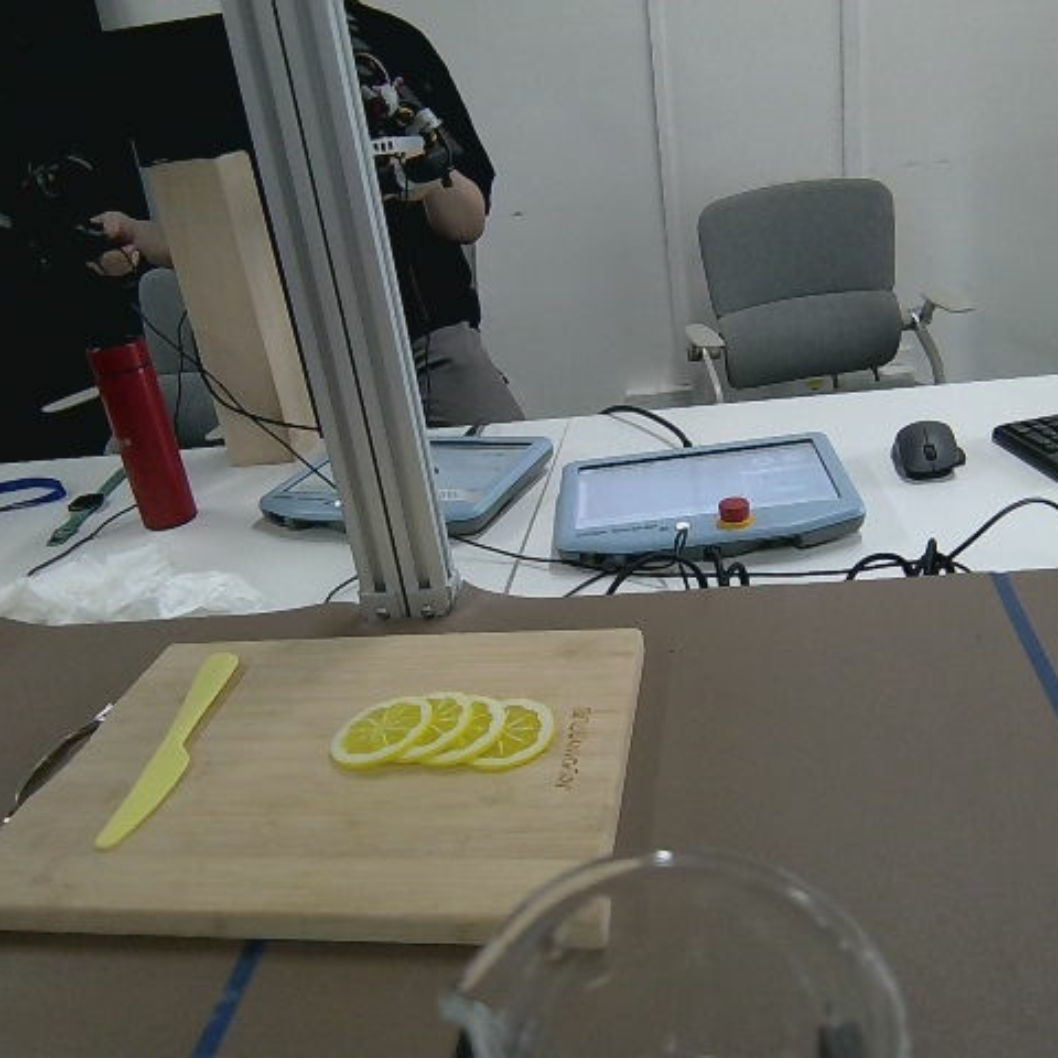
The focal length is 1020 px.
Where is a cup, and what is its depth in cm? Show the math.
Pixel: (655, 953)
Edges: (477, 954), (878, 954)
Size in pixels = 878 − 477 = 401 px
True size ≈ 16.7 cm
Depth = focal length × true size ÷ size in pixels = 1020 × 16.7 ÷ 401 = 42.5 cm
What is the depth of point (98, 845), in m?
0.516
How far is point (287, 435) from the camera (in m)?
1.377
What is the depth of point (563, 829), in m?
0.486
